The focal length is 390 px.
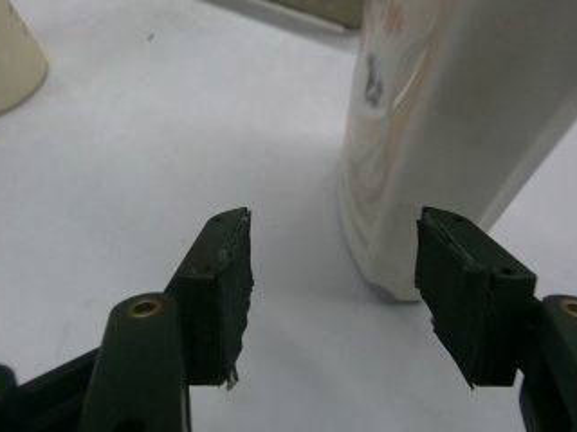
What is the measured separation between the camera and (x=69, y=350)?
17.0 cm

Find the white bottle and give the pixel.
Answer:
(460, 116)

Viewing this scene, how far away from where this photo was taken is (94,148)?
22.9cm

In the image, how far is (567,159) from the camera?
0.702 ft

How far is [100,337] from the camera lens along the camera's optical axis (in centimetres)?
17.2

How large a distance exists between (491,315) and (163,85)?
0.795 feet

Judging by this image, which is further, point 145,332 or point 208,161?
point 208,161

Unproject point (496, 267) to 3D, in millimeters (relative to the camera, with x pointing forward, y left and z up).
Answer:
(71, -38, -9)

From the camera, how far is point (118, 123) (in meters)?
0.239

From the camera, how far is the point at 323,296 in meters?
0.179

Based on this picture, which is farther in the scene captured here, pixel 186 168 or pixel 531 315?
pixel 186 168

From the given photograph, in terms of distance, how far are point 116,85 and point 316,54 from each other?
13.3 centimetres

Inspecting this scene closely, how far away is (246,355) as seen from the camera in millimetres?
166

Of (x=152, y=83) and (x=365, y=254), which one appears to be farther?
(x=152, y=83)

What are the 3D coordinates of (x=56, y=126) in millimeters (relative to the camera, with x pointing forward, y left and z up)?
(239, 140, 54)

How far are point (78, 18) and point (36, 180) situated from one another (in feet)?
0.495

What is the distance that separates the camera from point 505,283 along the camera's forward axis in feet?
0.223

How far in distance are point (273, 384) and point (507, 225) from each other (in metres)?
0.137
